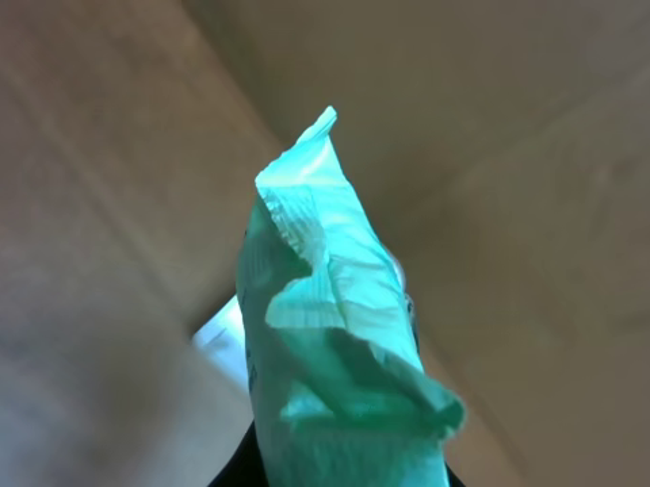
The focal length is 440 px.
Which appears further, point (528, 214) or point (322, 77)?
point (322, 77)

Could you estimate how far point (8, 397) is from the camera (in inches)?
10.54

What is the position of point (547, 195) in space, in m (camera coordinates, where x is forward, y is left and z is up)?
(0.274, -0.144, 0.031)

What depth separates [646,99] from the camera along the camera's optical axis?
212 mm

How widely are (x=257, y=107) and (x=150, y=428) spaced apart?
0.281 metres

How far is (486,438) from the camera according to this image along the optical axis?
403 mm

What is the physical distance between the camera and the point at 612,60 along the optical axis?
0.705 ft

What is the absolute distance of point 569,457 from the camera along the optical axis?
37.1 centimetres

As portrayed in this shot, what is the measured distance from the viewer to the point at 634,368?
11.30 inches

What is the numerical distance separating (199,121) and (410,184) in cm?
18.9

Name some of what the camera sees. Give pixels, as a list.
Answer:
- crinkled green packet (335, 325)

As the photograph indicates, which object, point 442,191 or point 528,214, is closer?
point 528,214

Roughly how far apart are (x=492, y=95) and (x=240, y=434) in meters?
0.286

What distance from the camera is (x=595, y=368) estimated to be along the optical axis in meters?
0.309

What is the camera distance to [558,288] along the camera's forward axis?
0.986 ft

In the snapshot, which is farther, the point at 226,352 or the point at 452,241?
the point at 452,241

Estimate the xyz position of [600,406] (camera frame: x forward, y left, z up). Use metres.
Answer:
(0.323, -0.211, -0.125)

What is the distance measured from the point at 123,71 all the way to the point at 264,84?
0.119m
